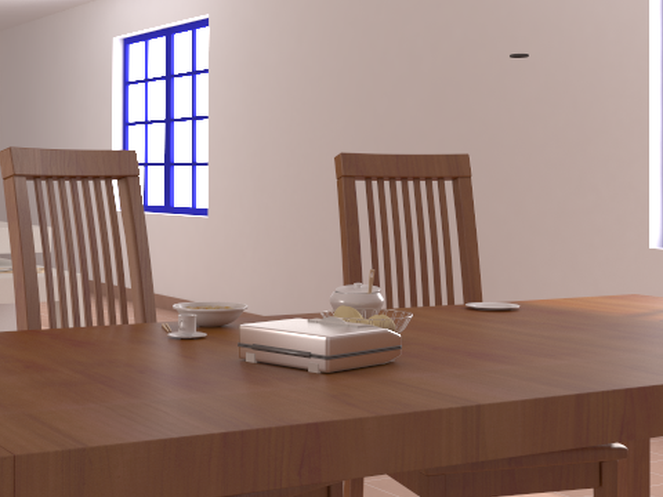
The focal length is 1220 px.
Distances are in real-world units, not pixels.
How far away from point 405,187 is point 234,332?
0.87m

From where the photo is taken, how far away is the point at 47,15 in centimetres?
1120

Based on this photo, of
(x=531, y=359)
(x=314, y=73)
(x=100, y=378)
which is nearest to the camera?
(x=100, y=378)

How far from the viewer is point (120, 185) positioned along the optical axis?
8.25 feet

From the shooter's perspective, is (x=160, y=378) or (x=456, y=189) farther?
(x=456, y=189)

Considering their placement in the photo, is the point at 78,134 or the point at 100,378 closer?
the point at 100,378

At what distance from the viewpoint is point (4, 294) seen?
4.22 metres

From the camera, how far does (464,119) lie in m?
6.21

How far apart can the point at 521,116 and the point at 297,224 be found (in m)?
2.09

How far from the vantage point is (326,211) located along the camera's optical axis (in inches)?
287

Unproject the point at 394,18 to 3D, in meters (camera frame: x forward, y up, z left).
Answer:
(6.67, 1.26, -0.34)

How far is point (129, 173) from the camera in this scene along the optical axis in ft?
8.21

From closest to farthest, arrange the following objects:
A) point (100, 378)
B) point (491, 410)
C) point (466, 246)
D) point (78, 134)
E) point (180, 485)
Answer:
point (180, 485)
point (491, 410)
point (100, 378)
point (466, 246)
point (78, 134)

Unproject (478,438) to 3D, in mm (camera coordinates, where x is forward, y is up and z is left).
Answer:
(1492, -223, -172)

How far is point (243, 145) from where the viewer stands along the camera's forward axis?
8114 millimetres

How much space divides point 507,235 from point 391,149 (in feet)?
3.39

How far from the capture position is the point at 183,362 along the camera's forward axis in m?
1.77

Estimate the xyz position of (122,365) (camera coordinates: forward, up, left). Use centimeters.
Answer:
(174, -17, 30)

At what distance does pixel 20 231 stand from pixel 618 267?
11.9 feet

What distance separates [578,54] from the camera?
5541 millimetres

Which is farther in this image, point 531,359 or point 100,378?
point 531,359

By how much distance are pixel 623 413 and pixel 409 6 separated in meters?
5.16

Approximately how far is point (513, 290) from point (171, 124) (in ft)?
13.4
